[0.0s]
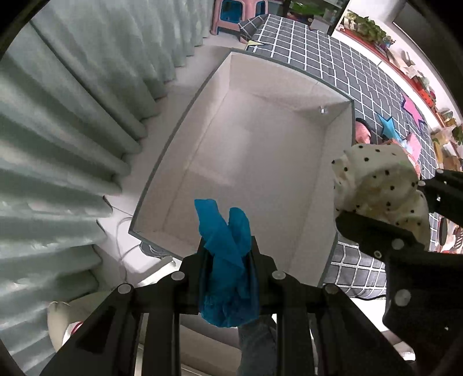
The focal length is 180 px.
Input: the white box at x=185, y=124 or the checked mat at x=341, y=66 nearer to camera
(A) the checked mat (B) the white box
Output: B
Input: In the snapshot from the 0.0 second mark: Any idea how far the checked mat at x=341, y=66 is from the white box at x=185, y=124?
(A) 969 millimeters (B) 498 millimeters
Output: B
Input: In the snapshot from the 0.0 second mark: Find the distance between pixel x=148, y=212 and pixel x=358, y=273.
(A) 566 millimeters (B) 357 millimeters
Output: B
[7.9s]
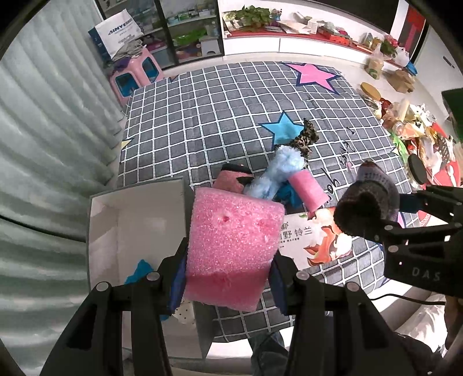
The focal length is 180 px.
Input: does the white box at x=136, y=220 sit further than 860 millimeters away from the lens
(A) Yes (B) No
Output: B
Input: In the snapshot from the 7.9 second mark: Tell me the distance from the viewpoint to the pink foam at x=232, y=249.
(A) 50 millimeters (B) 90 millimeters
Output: B
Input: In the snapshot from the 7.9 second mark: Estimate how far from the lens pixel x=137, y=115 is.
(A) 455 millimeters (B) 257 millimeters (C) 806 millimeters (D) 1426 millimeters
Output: A
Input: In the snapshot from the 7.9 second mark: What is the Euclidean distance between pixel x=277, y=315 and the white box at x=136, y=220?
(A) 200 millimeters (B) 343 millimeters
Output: B
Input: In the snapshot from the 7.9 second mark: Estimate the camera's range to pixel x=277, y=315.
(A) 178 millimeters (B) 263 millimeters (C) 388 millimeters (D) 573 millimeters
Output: B
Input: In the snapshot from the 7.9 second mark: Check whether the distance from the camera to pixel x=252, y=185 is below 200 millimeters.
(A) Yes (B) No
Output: B
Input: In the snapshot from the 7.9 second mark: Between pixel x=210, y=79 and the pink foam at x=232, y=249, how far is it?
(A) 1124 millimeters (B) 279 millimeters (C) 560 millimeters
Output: C
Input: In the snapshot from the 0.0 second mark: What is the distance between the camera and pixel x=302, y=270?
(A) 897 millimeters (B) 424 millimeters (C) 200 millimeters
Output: C
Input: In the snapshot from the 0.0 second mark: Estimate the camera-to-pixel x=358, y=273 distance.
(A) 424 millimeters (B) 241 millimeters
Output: B
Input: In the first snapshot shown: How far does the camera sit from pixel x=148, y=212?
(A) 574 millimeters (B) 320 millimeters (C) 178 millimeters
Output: C
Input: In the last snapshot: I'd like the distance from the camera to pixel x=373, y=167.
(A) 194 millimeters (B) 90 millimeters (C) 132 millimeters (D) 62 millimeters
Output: C
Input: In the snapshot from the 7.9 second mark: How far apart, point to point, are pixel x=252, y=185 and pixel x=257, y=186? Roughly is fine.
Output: 11 millimeters
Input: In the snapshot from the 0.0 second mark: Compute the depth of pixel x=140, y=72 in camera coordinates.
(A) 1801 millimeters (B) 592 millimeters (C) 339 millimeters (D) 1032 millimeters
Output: B
